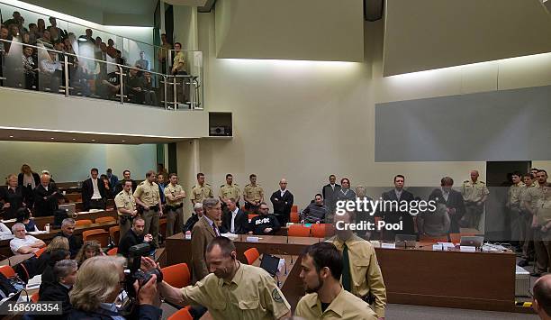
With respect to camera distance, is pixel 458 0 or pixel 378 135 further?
pixel 458 0

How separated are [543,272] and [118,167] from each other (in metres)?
13.4

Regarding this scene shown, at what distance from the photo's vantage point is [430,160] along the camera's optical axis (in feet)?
11.6

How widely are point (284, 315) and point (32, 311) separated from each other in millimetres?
2000

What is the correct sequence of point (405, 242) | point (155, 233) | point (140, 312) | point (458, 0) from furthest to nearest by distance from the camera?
point (155, 233) > point (458, 0) > point (405, 242) > point (140, 312)

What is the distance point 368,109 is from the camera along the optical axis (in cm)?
1027

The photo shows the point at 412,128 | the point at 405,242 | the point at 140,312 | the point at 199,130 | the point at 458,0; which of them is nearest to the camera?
the point at 140,312

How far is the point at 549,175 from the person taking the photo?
288 inches

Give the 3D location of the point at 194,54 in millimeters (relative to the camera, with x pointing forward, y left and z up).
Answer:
(10070, 2275, 2974)

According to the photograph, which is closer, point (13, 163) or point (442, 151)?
point (442, 151)

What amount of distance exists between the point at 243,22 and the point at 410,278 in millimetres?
7152

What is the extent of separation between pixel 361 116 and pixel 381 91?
884 mm

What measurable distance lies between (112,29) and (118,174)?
5556 millimetres

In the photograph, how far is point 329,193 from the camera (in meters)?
9.38

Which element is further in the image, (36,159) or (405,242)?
(36,159)

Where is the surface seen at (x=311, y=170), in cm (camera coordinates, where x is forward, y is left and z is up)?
(1062, -109, -32)

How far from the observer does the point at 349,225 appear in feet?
10.3

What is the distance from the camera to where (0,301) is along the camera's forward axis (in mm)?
3205

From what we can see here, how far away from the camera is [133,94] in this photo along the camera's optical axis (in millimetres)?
8500

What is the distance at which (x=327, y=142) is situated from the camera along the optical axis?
34.6 feet

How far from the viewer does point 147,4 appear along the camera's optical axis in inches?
531

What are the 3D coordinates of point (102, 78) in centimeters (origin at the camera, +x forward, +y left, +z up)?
(776, 377, 176)

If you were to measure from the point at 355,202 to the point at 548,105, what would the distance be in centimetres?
274
